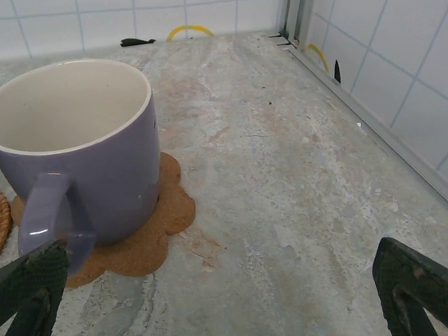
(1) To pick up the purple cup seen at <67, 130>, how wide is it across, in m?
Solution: roughly 0.076 metres
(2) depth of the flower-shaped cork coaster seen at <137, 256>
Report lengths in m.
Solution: roughly 0.196 metres
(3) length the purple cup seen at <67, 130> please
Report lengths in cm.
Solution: roughly 11.4 centimetres
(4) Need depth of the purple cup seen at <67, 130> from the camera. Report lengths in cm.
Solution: roughly 21.2 centimetres
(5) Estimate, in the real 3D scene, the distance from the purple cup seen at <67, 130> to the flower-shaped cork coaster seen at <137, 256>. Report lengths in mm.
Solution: roughly 94 millimetres
